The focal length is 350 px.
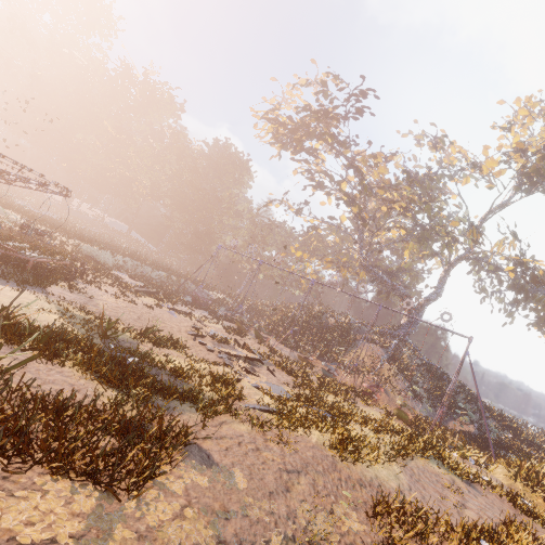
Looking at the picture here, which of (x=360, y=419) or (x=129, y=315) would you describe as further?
(x=129, y=315)

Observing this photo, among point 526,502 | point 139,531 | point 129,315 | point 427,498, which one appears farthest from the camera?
point 129,315

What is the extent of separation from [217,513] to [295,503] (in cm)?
203

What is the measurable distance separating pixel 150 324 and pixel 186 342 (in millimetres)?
1972

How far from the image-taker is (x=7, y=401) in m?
5.33

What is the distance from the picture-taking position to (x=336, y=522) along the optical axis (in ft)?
22.7

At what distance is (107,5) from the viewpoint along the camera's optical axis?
228 feet

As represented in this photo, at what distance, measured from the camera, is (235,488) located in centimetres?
606

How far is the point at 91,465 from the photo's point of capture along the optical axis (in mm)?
4888

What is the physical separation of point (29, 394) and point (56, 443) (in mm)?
1511

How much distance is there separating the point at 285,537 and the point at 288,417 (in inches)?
194

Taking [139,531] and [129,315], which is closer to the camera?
[139,531]

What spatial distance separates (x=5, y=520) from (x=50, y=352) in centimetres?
473

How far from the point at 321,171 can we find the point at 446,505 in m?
34.4

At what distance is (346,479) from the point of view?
8388mm

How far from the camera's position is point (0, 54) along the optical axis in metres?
57.6

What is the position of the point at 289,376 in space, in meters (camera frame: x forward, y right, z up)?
(18.67, 0.98, -5.66)

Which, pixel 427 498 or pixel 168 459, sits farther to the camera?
pixel 427 498

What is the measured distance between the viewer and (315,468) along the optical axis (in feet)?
26.9

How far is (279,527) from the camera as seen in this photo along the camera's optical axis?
18.7 ft

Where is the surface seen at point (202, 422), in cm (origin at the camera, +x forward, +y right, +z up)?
(767, -153, -330)

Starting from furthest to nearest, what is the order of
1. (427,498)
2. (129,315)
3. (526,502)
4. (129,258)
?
(129,258) → (129,315) → (526,502) → (427,498)

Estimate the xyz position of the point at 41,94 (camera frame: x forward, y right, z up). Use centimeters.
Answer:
(6241, -3924, 3032)
